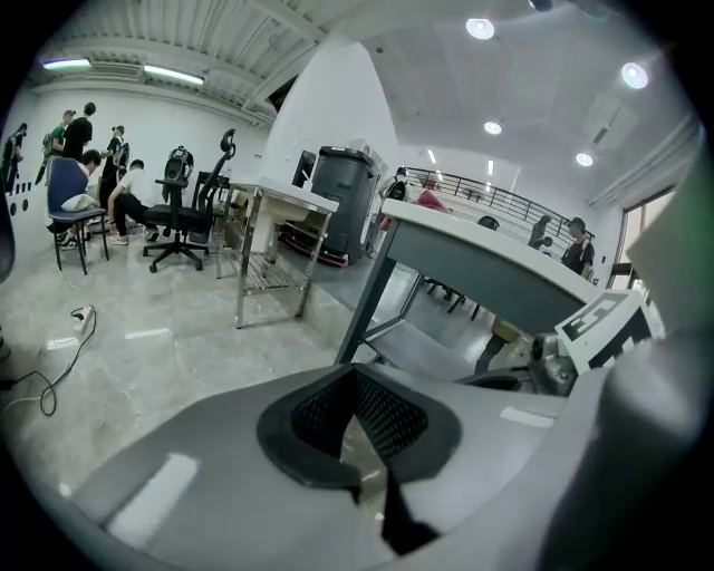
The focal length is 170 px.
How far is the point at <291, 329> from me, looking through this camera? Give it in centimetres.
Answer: Close to 98.4 centimetres.
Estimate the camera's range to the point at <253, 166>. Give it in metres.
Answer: Maybe 3.407 metres.
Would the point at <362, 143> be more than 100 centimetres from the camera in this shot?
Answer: Yes
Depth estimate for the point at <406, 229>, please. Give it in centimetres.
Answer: Close to 29.7 centimetres.
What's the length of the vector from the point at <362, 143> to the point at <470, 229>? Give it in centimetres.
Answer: Somewhere around 302.1 centimetres.
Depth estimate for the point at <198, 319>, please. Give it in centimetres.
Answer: The point at <198, 319> sits about 72.7 centimetres away.
